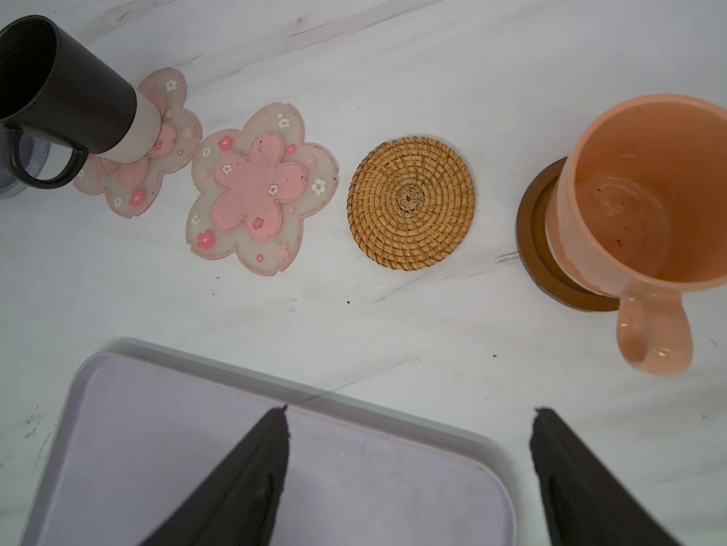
If you counted objects on each side of the photo's vertical midline, which side's count, right or left, would leave out the peach-orange mug at x=674, y=187?
left
If a robot asked for the rightmost of the dark brown disc at x=535, y=237 and the peach-orange mug at x=674, y=187 picked the dark brown disc at x=535, y=237, did it make a mistake?
yes
Which side edge, left or right, would the dark brown disc at x=535, y=237 leave the frame through if it took the longest horizontal path out?
left
